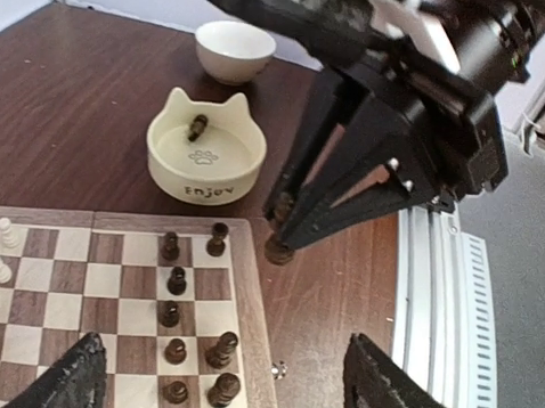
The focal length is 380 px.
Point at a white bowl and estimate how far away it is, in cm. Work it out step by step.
Pixel: (224, 40)
Opposite edges: (197, 52), (274, 52)
Apparent size = 274 - 197 = 77 px
Actual size ≈ 10.7 cm
Distance = focal length * actual size / apparent size = 380 * 10.7 / 77 = 52.8 cm
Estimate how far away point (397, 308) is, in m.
0.327
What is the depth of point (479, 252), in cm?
38.5
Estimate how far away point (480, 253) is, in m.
0.384
